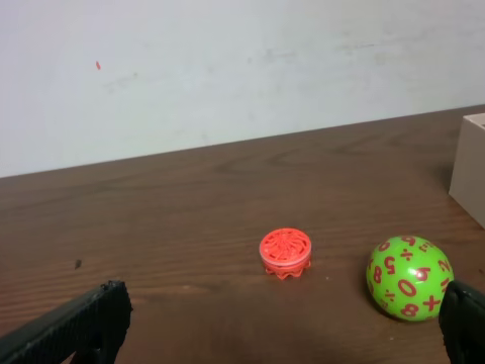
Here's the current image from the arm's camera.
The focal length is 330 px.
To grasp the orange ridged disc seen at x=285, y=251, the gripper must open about 49 millimeters.
